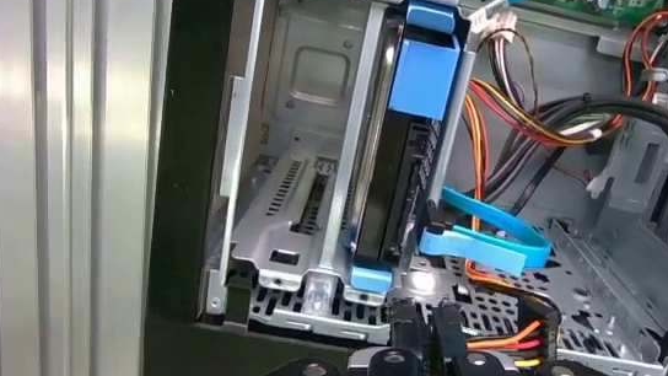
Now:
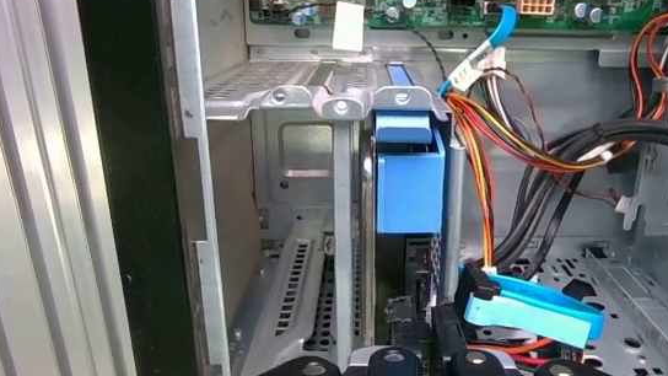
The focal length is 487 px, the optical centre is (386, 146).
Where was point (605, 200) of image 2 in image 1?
[579, 179]
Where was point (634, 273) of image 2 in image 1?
[592, 248]
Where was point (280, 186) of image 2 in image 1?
[286, 105]
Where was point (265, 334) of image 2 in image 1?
[258, 210]
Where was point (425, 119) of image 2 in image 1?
[450, 14]
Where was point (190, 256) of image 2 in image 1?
[227, 86]
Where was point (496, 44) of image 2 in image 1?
[512, 2]
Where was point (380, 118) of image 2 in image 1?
[412, 6]
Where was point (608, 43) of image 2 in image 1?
[609, 33]
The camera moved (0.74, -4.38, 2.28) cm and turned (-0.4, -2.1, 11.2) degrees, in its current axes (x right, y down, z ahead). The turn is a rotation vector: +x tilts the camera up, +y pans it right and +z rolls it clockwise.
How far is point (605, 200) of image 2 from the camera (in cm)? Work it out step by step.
Match in image 1: (579, 179)
Lens distortion: small
Without the rotation = (579, 179) rotated by (0.4, 2.1, -11.2) degrees = (602, 136)
Parallax in y = 136 - 200 = -64 px
Pixels from centre = 136 - 146 = -10 px
Depth = (focal length * move down - pixels from centre * move ahead) / parallax = (487 * (-4.38) - (-10) * 2.28) / (-64) = (-2133.06 - (-22.8)) / (-64) = -2110.26 / (-64) = 33.0 cm
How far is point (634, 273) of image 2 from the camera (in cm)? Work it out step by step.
Match in image 1: (592, 248)
Lens distortion: small
Without the rotation = (592, 248) rotated by (0.4, 2.1, -11.2) degrees = (629, 202)
Parallax in y = 202 - 273 = -71 px
Pixels from centre = 202 - 146 = 56 px
Depth = (focal length * move down - pixels from centre * move ahead) / parallax = (487 * (-4.38) - 56 * 2.28) / (-71) = (-2133.06 - 127.68) / (-71) = -2260.74 / (-71) = 31.8 cm
